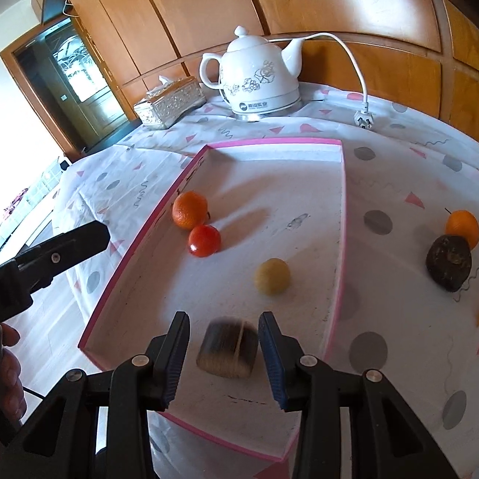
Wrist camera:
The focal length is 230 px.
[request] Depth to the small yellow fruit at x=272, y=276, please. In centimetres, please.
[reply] 15.5 cm
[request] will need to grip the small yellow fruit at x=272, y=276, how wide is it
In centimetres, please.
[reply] 2.6 cm
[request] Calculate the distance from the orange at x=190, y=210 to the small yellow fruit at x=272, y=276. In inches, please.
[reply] 4.2 in
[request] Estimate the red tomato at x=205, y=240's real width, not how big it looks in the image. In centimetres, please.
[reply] 2.9 cm
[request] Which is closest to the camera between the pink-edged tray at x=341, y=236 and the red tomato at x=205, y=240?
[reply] the pink-edged tray
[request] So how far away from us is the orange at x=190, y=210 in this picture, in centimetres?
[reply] 21.4 cm
